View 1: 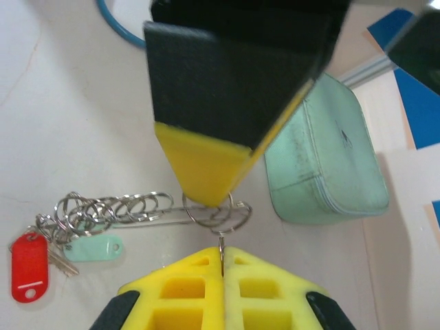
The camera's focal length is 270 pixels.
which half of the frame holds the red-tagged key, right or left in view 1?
left

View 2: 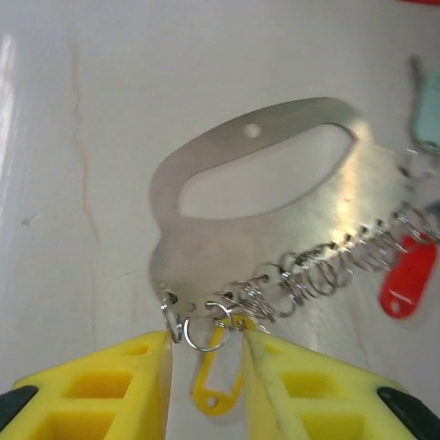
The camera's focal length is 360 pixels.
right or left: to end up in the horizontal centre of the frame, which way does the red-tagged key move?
left

